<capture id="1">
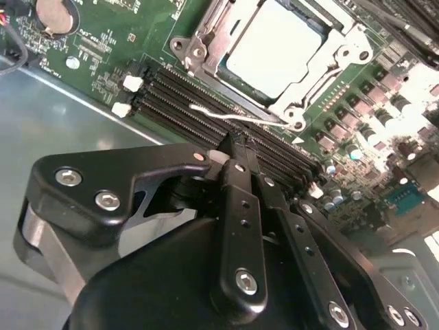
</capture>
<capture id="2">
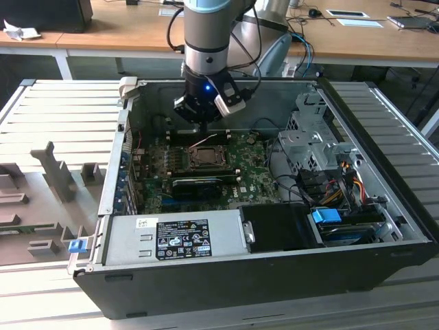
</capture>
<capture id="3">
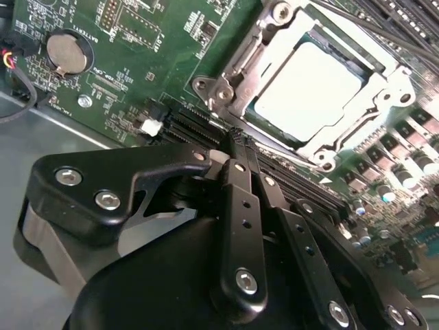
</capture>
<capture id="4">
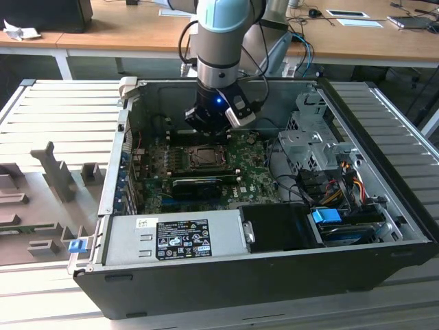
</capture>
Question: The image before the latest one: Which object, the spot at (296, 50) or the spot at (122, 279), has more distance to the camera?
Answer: the spot at (296, 50)

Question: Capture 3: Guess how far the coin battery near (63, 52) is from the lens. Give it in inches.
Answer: 5.4 in

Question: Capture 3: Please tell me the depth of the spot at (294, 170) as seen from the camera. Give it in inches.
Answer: 7.0 in

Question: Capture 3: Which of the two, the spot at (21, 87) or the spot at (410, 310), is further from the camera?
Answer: the spot at (21, 87)

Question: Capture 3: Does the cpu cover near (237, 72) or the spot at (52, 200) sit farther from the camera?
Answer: the cpu cover near (237, 72)

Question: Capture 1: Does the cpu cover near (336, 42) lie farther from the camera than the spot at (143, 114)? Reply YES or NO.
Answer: NO

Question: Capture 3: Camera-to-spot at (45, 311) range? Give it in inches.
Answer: 9.4 in

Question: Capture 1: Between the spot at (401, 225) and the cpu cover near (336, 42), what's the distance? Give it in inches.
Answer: 5.9 in

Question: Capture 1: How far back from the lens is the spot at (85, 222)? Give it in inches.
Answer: 2.6 in

